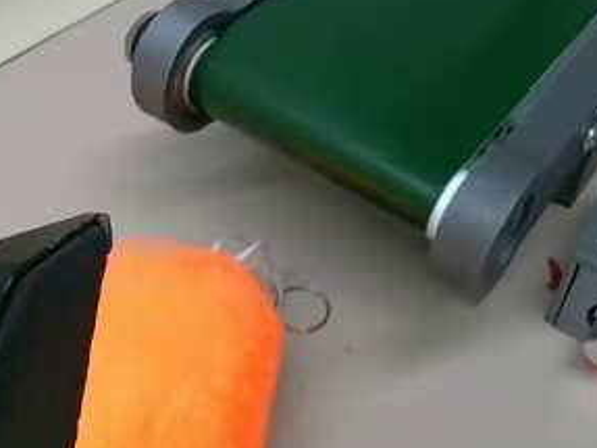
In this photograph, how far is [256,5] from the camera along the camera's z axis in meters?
0.238

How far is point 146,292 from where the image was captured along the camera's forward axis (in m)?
0.198

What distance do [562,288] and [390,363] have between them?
5.3 cm

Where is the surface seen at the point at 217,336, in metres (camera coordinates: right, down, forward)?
(-0.019, 0.026, 0.193)

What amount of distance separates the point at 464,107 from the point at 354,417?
0.086 meters

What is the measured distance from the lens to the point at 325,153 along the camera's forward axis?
20.7cm

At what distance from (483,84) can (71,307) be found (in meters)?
0.153

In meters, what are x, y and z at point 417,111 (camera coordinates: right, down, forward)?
(0.030, -0.029, 0.209)

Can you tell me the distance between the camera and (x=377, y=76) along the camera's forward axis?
0.218m

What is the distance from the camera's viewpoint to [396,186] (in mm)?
196

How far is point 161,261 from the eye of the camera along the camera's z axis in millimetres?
207

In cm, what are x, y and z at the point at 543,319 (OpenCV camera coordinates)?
(7.2, 2.8, 24.1)

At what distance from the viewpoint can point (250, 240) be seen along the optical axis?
258 millimetres

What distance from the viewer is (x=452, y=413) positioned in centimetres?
22.1

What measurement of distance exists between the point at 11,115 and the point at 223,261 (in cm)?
12.9

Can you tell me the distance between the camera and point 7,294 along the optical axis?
0.247 feet

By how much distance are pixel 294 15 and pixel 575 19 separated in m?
0.082

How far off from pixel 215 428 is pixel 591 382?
0.111 m
